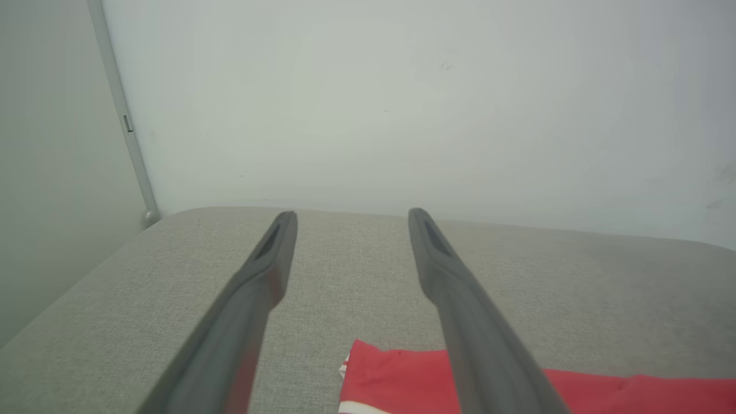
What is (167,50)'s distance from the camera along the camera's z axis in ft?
1.82

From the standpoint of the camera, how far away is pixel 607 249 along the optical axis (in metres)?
0.45

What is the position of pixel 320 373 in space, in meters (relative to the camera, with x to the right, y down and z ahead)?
(-0.039, 0.150, 0.238)

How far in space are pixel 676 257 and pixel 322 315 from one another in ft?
1.92

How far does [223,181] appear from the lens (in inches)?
26.92

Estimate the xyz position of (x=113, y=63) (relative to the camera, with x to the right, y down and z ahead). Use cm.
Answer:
(-51.3, -27.2, 55.2)

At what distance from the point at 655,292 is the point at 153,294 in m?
0.62

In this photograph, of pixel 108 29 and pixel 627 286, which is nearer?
pixel 627 286

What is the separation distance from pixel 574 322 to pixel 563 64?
1.605ft

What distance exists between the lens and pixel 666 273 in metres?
0.40

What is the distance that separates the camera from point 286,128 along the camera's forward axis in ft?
2.02

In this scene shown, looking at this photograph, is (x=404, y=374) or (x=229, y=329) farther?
(x=404, y=374)

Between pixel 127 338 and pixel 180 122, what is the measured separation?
1.668 ft

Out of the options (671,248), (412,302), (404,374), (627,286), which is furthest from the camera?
(671,248)

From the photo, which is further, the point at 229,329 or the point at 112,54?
the point at 112,54

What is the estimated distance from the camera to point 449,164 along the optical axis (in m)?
0.63

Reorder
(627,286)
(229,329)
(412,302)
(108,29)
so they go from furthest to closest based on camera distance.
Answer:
1. (108,29)
2. (627,286)
3. (412,302)
4. (229,329)

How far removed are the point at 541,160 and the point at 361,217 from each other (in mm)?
432

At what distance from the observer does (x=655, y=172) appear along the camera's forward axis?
2.053 feet

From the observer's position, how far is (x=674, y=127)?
1.907 ft

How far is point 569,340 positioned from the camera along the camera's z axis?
0.28 meters

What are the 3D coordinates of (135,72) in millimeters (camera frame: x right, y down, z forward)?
(-481, -261, 574)

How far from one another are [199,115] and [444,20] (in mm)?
538
